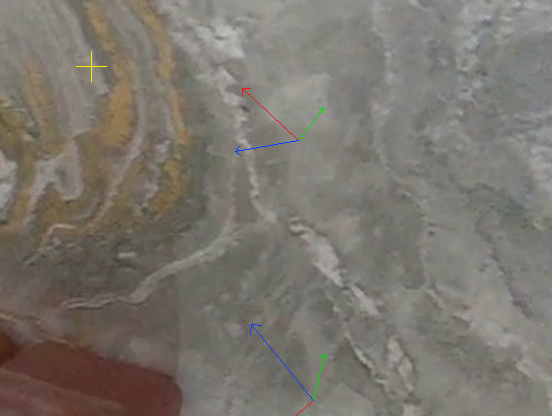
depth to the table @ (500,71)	107 mm
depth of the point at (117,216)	118 mm
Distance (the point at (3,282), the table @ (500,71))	80 mm
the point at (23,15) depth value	117 mm
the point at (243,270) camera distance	116 mm
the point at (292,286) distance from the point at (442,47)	38 mm
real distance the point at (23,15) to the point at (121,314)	49 mm
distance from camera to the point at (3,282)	123 mm
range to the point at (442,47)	108 mm
